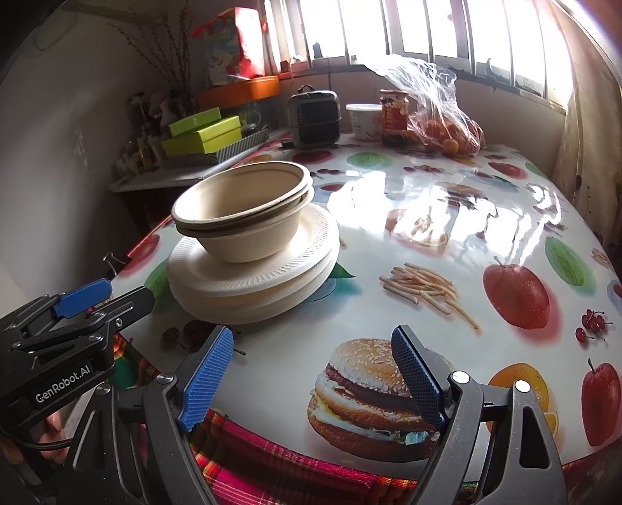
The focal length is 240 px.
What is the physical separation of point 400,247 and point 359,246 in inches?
1.65

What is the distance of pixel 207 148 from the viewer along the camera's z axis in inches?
21.74

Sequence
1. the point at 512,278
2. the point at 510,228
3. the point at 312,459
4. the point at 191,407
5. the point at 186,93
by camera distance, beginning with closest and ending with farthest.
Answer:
the point at 191,407 → the point at 312,459 → the point at 512,278 → the point at 510,228 → the point at 186,93

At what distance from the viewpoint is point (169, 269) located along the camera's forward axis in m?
0.200

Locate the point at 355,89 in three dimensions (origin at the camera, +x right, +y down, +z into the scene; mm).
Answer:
(153, -588, 636)

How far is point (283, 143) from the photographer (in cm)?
53.0

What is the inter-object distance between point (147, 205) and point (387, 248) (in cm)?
107.2

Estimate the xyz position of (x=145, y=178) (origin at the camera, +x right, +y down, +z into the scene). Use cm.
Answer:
(-60.1, -31.5, 68.5)

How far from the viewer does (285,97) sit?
0.726m

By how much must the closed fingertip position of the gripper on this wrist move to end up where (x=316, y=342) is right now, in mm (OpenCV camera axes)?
(3, 20, 37)

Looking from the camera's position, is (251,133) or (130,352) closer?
(130,352)

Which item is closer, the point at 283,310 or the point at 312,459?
the point at 312,459

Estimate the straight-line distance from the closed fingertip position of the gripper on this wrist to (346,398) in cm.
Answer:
5.2

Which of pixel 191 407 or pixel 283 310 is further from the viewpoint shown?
pixel 283 310

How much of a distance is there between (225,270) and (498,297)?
0.248 metres

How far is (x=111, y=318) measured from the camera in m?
0.097

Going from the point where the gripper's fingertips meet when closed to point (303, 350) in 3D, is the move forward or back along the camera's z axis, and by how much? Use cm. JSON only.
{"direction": "forward", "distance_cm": 3.3}

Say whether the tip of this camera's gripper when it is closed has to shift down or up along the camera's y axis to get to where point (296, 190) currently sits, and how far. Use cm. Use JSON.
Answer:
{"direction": "up", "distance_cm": 9.3}

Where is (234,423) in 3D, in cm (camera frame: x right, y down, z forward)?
(-5.0, 10.4, 12.6)

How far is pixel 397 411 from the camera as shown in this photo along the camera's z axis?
0.391ft

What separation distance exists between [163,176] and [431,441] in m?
0.847

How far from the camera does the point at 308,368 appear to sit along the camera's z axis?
152 mm

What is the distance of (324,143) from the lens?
1.652ft

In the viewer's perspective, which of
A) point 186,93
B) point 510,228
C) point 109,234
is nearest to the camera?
point 510,228

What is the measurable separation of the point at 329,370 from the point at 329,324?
37mm

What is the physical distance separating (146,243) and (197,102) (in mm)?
782

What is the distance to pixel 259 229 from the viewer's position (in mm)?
164
